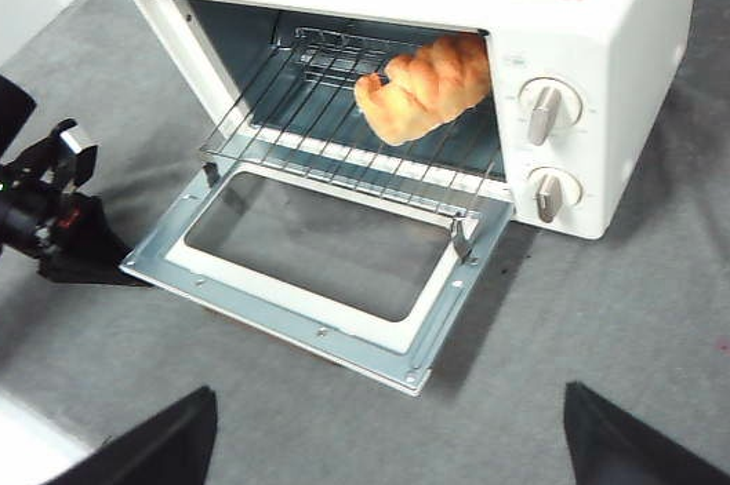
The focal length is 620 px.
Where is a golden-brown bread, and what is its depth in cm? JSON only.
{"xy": [438, 81], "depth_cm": 44.8}
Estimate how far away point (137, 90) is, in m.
0.743
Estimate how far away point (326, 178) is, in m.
0.548
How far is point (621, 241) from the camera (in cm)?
47.0
